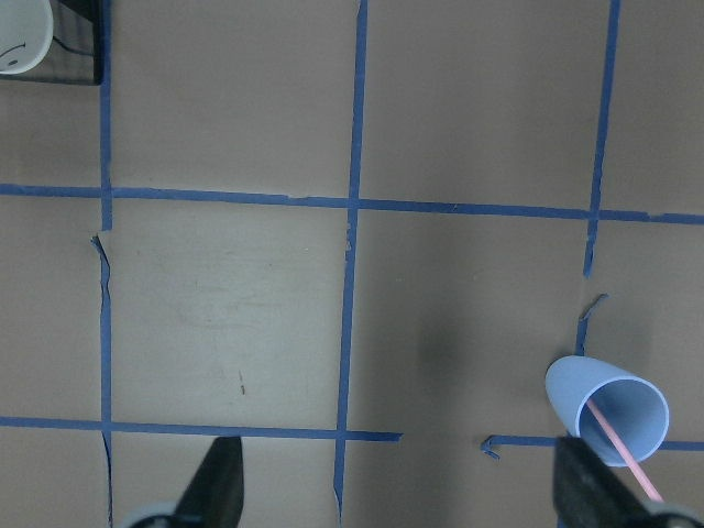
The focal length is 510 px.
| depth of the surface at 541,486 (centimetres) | 54.2 |
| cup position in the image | 608,410 |
